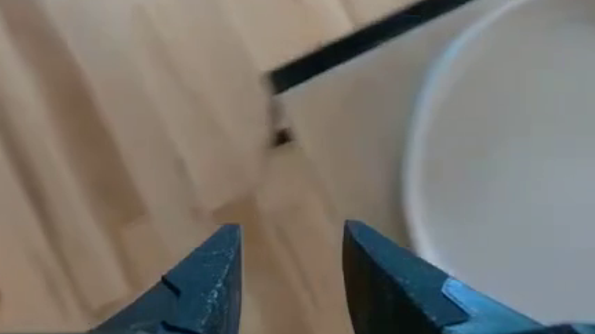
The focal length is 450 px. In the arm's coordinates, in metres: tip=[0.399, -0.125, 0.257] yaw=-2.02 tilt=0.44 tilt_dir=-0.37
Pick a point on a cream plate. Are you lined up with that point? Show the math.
Cream plate: at (550, 152)
Where the gripper would land: (276, 211)
Offset right in the image: about 0.138 m
Offset up in the image: about 0.034 m
Image right, in the arm's axes = (cos(yaw), sin(yaw)) = (cos(-2.02), sin(-2.02)) = (-0.434, -0.901)
Image up, in the arm's axes = (-sin(yaw), cos(yaw)) = (0.901, -0.434)
Move = offset right * image right + offset up * image up = 0.138 * (-0.434, -0.901) + 0.034 * (0.901, -0.434) = (-0.029, -0.139) m
Target = tip + move = (0.399, -0.125) + (-0.029, -0.139) = (0.370, -0.264) m
Distance to move = sqrt((-0.029)^2 + (-0.139)^2) = 0.142 m
Lined up (within 0.02 m)? 0.142 >= 0.02, so no
